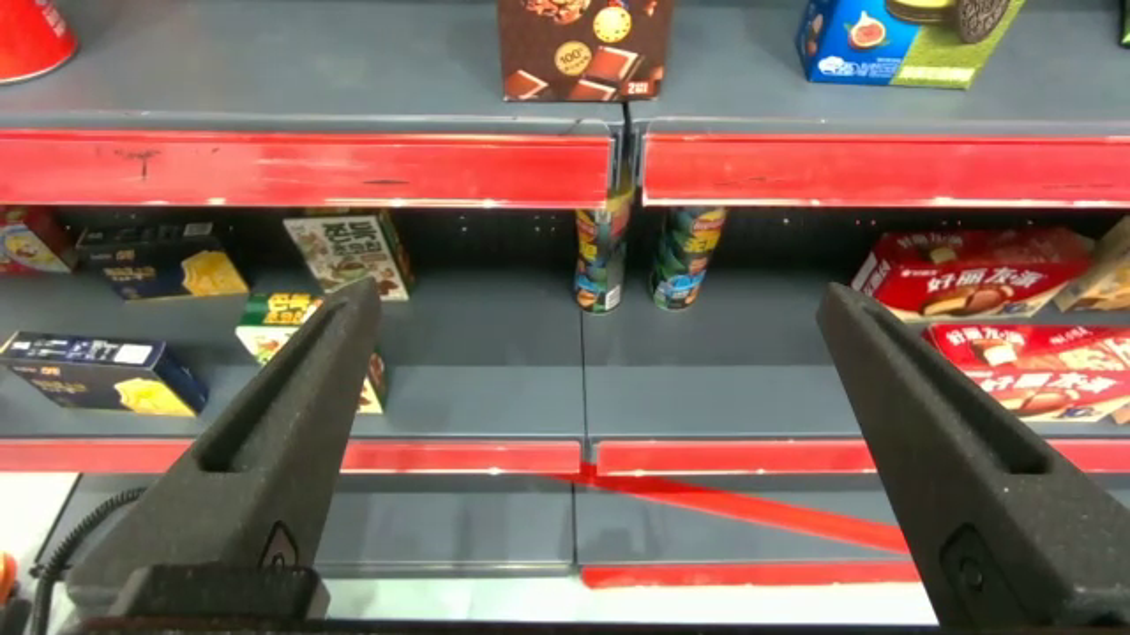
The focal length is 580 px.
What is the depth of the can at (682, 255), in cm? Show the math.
Actual size ~ 5.6 cm
Edges: (659, 249), (707, 262)
Size in pixels = sqrt((707 - 659)**2 + (262 - 249)**2) = 50 px
Depth = focal length * actual size / size in pixels = 580 * 5.6 / 50 = 65.0 cm
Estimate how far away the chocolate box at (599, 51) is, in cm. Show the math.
Actual size ~ 8.8 cm
Edges: (502, 51), (664, 51)
Size in pixels = 664 - 502 = 162 px
Depth = focal length * actual size / size in pixels = 580 * 8.8 / 162 = 31.5 cm
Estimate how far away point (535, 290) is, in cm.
72.8
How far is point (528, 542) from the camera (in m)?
0.905
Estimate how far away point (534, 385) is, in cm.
64.9
